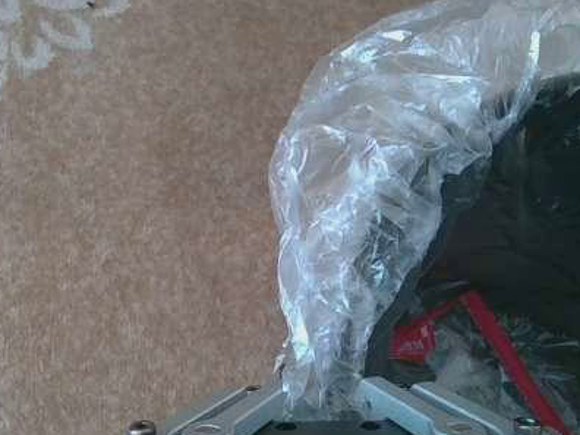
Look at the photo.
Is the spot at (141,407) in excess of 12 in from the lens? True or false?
True.
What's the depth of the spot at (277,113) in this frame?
Roughly 21.4 in.
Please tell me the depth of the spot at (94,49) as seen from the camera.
Roughly 21.2 in.
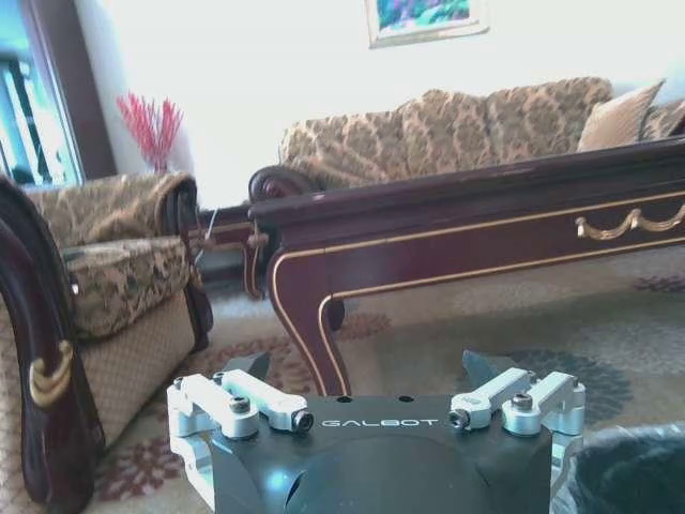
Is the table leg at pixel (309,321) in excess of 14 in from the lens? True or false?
True.
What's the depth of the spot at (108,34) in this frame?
Roughly 105.3 in.
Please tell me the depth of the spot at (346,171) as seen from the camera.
Roughly 82.1 in.
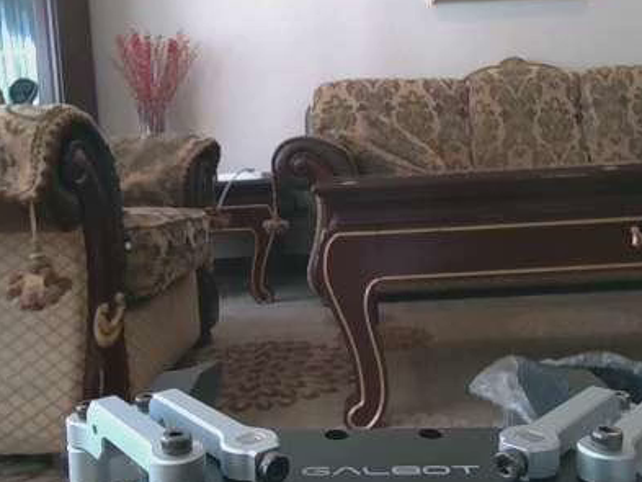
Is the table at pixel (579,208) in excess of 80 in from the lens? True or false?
False.
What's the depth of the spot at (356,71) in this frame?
Roughly 130.0 in.
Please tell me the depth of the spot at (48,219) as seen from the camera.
Roughly 41.5 in.
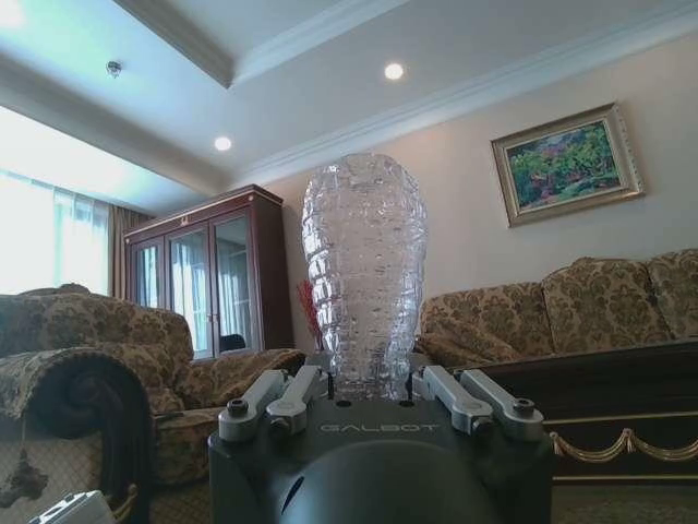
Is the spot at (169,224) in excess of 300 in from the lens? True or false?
False.
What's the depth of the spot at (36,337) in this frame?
Roughly 59.5 in.
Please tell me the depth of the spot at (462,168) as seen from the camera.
Roughly 121.6 in.
